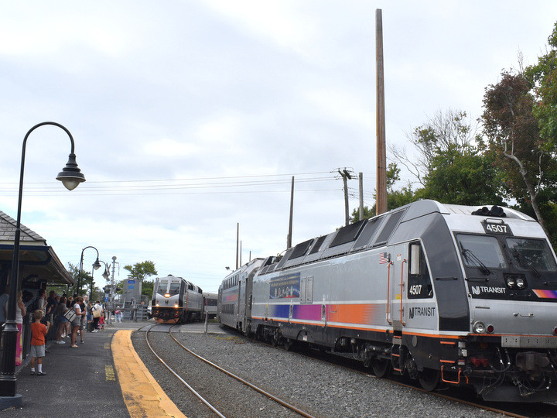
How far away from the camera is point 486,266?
987cm

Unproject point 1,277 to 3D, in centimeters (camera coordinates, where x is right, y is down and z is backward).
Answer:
(-589, 146, -1188)

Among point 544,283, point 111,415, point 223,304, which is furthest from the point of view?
point 223,304

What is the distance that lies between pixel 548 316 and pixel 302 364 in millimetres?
7741

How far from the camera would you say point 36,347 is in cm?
1195

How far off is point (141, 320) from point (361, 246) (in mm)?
40037

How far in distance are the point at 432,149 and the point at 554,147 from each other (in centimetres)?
1147

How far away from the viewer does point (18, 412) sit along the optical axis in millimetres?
8297

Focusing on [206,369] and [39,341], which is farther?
[206,369]

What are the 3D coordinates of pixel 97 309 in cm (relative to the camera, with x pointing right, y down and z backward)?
(-909, 504, -2834)

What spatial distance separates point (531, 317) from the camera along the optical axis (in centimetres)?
942

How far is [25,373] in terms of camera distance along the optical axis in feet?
40.4

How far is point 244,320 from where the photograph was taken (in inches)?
1124

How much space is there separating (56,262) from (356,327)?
24.6 ft

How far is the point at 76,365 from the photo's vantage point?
13968mm

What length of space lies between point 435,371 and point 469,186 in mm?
20430

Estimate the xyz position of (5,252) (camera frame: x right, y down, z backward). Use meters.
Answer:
(-5.69, 0.91, -11.64)

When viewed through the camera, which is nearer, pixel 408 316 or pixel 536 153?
pixel 408 316

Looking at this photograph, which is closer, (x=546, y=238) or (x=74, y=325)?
(x=546, y=238)

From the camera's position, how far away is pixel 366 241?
13594mm

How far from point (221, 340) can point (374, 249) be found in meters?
14.5

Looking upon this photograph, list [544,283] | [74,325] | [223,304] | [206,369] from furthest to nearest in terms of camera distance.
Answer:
[223,304]
[74,325]
[206,369]
[544,283]

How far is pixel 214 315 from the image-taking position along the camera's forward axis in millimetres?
63672
